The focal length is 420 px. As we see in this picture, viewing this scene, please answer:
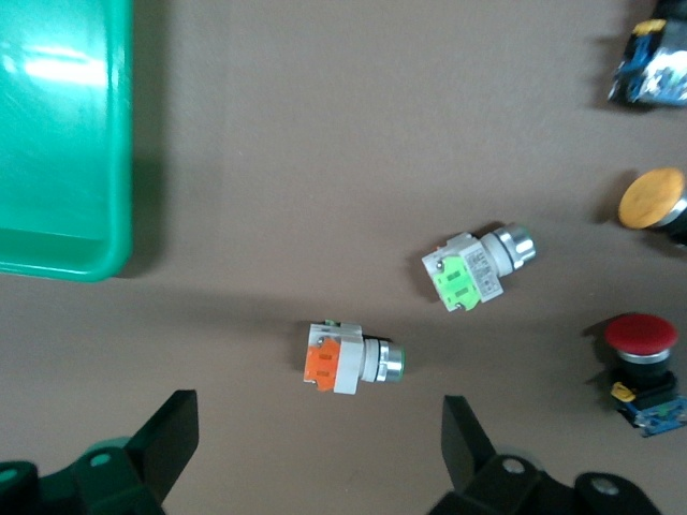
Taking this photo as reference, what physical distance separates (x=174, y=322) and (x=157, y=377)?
0.148ft

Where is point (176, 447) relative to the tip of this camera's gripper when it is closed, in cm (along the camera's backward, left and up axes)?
(3.2, 4.4, 0.2)

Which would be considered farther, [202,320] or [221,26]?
[202,320]

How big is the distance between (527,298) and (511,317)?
0.65 inches

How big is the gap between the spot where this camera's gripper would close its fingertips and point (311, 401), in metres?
0.142

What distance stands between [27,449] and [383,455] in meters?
0.264

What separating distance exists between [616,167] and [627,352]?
11.9cm

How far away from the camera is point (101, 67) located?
0.769 feet

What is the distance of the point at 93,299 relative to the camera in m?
0.275

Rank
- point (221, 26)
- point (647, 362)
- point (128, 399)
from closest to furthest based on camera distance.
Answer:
point (221, 26), point (647, 362), point (128, 399)

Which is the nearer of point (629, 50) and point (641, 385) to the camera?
point (629, 50)

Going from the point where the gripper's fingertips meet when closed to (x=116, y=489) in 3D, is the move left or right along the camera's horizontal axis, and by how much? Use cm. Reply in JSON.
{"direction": "left", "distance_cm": 4.1}

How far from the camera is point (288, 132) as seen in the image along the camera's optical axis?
0.817 feet

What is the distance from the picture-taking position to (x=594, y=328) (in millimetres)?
289

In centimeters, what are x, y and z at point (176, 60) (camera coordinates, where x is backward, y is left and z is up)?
(-23.6, 9.7, 11.5)

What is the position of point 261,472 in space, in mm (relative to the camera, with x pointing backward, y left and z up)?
(-316, 65, -161)

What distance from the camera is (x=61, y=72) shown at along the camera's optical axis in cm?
23.5

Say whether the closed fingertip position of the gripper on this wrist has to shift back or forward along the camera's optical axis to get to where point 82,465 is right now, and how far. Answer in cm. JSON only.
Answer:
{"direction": "back", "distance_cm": 6.1}

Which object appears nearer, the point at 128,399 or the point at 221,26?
the point at 221,26

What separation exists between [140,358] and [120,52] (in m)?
0.193

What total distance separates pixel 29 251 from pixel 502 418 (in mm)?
336

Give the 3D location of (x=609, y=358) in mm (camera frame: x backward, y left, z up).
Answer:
(-295, -188, -69)

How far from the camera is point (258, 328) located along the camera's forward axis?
284mm

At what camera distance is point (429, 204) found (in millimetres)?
263

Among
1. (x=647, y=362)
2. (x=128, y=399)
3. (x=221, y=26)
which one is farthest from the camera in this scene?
(x=128, y=399)

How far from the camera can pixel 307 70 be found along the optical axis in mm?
240

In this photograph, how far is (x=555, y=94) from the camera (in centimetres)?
24.6
